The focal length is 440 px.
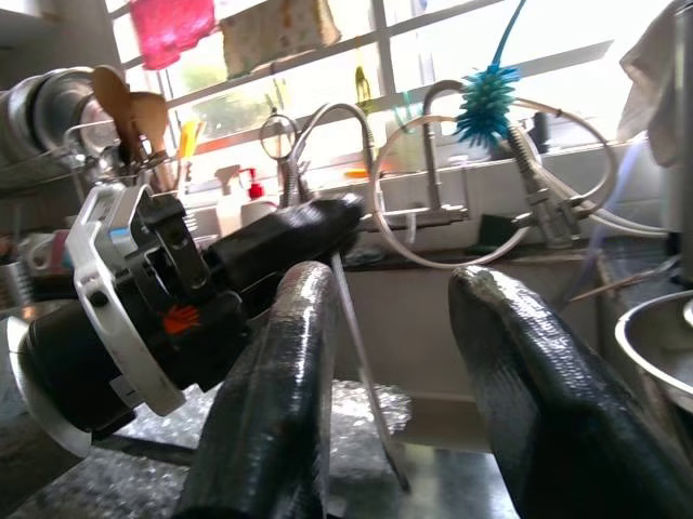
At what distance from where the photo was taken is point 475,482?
207mm

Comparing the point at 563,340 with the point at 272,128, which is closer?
the point at 563,340

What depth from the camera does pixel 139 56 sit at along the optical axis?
2.978ft

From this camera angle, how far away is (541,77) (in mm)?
619

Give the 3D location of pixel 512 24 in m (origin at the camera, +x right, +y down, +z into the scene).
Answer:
(0.190, -0.264, 0.488)

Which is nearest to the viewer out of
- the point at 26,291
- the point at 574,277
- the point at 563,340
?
the point at 563,340

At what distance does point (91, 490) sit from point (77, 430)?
0.439ft

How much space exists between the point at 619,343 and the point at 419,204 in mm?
475

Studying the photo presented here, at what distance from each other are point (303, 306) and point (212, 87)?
2.913 feet

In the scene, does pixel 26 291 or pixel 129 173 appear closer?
pixel 129 173

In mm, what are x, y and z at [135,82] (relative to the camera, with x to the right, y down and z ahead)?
(-462, -374, 929)

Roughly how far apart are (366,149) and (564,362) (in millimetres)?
654

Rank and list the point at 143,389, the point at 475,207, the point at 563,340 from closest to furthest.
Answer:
the point at 563,340 → the point at 143,389 → the point at 475,207

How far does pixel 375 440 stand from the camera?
224mm

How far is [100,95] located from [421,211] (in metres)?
0.566

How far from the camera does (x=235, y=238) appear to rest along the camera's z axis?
0.554 feet

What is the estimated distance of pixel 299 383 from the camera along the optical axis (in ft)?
0.198

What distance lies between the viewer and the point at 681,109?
1.167 ft

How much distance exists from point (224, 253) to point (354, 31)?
2.211 feet

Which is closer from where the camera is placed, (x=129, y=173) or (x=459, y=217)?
(x=459, y=217)

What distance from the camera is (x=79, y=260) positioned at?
6.11 inches

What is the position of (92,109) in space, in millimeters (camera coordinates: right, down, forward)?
(-475, -269, 792)

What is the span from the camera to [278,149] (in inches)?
31.83
